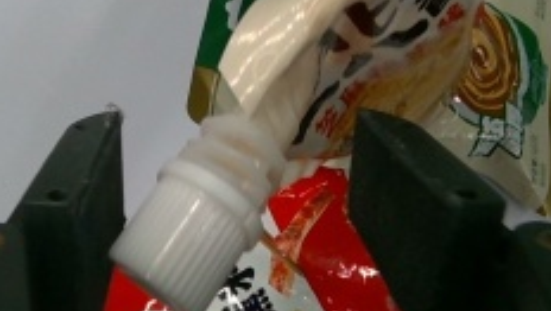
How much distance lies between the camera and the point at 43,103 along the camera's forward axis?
276mm

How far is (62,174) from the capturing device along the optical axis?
0.08 meters

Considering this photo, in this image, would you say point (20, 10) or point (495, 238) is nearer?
point (495, 238)

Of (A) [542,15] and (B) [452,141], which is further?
(A) [542,15]

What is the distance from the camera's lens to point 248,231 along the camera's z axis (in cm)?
10.2

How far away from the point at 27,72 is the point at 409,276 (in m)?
0.26

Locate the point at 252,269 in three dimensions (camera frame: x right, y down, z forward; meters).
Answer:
(-0.012, 0.053, 0.247)

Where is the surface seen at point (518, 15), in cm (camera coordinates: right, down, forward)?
(11.6, -6.9, 26.9)

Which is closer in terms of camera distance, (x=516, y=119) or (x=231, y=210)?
(x=231, y=210)

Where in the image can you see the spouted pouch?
(347, 36)

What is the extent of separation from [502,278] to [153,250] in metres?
0.06

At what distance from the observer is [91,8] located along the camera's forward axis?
0.931 feet

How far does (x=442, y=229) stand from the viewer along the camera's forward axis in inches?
3.10

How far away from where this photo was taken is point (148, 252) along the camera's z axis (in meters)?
0.09

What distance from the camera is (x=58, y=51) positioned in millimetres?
280

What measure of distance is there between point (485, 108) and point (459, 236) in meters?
0.18

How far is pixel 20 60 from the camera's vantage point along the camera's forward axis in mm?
280
